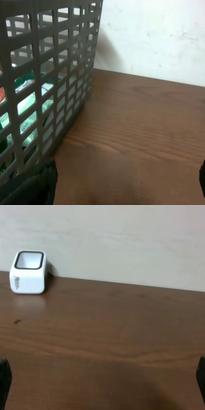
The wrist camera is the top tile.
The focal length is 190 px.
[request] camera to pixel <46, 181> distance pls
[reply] 8.9cm
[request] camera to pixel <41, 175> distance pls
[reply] 8.5cm
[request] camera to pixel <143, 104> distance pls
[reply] 45.4cm
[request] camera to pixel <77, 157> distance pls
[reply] 30.7cm
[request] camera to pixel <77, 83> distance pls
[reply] 33.9cm
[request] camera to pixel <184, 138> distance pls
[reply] 35.2cm
